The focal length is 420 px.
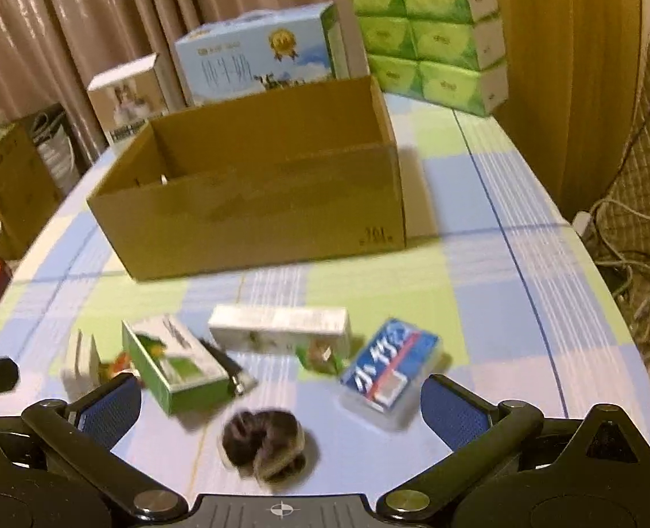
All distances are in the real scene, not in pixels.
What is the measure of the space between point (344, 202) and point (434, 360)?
0.17 m

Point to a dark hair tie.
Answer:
(265,442)

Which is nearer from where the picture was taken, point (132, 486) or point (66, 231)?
point (132, 486)

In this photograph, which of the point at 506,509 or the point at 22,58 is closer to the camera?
the point at 506,509

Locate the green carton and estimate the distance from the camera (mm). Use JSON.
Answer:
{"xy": [176, 366], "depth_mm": 335}

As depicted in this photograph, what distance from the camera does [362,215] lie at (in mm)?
426

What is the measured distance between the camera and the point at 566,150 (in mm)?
866

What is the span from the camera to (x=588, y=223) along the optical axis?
735mm

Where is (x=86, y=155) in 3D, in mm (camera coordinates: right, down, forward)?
(-1028, -488, 1630)

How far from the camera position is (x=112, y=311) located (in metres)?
0.47

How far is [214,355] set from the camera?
0.38m

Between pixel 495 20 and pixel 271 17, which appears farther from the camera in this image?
pixel 271 17

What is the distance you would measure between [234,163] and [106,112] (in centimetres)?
28.6

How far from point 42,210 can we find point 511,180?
147.4 centimetres

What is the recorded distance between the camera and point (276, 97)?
548mm

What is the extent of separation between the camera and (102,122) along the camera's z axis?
2.219 ft

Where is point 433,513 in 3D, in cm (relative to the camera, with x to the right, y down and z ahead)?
(1.7, 3.7, 5.5)

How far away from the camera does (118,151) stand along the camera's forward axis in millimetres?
721

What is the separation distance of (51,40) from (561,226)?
71.18 inches
